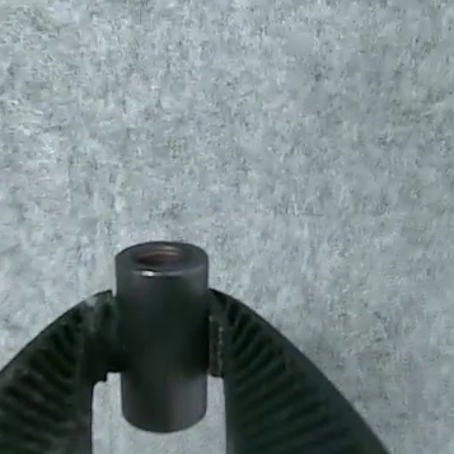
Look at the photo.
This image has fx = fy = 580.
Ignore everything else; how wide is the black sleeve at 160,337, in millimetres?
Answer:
20 millimetres
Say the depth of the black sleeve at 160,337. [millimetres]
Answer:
125 millimetres
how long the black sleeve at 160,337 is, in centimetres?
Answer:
4.4 centimetres
